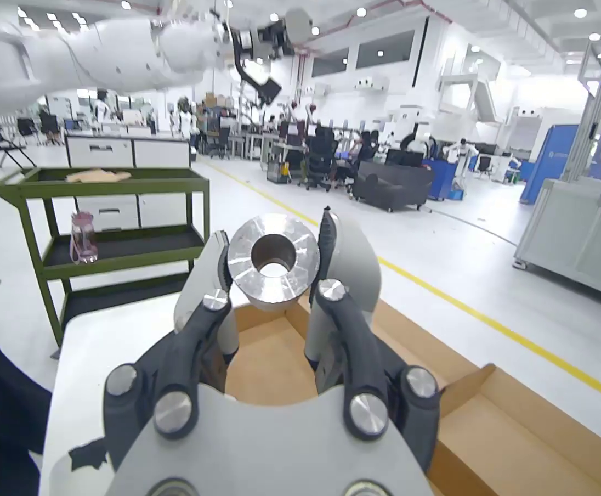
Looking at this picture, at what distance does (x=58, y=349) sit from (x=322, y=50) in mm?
7987

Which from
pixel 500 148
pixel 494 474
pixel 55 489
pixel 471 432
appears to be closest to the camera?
pixel 55 489

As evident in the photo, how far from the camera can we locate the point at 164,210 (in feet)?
6.202

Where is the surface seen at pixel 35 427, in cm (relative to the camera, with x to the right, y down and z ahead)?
(-53.3, 36.7, 47.1)

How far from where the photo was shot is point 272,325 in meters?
0.579

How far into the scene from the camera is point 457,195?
4.538m

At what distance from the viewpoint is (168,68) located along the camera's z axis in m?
0.428

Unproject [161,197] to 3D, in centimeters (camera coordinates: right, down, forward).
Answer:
(-103.3, -36.8, 184.6)

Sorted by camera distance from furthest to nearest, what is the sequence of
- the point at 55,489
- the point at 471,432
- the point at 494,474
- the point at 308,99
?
the point at 308,99 > the point at 471,432 > the point at 494,474 > the point at 55,489

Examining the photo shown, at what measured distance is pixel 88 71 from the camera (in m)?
0.374

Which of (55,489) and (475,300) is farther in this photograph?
(475,300)

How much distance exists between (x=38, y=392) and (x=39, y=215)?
8.664 feet

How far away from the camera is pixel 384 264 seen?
2214mm

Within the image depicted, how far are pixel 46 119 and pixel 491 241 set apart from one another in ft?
24.787

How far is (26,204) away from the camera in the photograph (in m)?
0.758

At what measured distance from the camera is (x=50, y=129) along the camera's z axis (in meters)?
4.422

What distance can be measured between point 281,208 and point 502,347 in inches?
101.21

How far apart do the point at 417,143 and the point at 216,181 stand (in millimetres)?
3154

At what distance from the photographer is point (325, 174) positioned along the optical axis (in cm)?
466.8

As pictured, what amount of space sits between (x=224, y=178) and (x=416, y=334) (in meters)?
4.495

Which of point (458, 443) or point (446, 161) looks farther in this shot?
point (446, 161)

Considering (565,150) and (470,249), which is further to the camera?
(565,150)

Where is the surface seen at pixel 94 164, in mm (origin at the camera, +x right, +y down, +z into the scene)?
(-1275, -508, 1476)
